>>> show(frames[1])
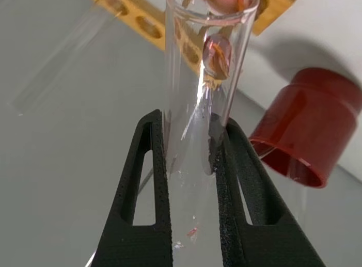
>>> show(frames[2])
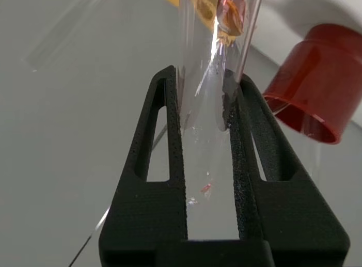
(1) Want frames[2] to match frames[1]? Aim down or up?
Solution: Up.
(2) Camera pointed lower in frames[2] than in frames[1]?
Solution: Yes.
